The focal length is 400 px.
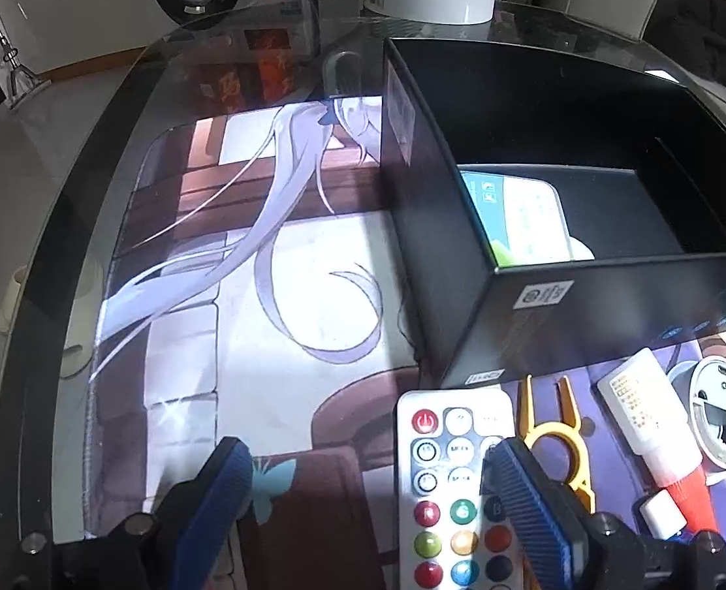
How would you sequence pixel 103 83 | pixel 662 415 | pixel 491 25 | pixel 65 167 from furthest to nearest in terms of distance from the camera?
1. pixel 103 83
2. pixel 65 167
3. pixel 491 25
4. pixel 662 415

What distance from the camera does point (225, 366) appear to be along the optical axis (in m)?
0.14

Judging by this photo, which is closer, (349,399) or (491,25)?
(349,399)

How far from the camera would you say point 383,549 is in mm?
107

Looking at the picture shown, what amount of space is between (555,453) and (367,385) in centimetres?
7.2

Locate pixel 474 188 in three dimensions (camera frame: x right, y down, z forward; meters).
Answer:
(0.046, -0.045, 0.161)

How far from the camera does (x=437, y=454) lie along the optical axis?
0.389ft

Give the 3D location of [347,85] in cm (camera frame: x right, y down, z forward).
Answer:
(-1.2, -14.9, 25.7)

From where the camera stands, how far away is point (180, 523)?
0.07 meters

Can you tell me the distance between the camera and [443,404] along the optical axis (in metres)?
0.13

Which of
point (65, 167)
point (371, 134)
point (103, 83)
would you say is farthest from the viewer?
point (103, 83)

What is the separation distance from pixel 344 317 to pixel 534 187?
9.9 cm

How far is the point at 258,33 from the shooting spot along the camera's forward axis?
33.6cm

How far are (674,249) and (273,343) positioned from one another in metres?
0.21

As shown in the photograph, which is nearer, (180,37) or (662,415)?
(662,415)

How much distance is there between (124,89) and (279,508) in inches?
14.82

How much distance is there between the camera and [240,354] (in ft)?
0.47

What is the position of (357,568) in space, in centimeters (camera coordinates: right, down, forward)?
(-0.2, 8.5, 10.4)

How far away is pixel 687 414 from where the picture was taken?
0.364 ft

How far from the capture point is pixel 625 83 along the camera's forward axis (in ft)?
0.49

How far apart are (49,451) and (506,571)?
0.18 metres

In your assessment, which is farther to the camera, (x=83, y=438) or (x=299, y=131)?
(x=299, y=131)

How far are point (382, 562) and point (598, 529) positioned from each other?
0.232ft
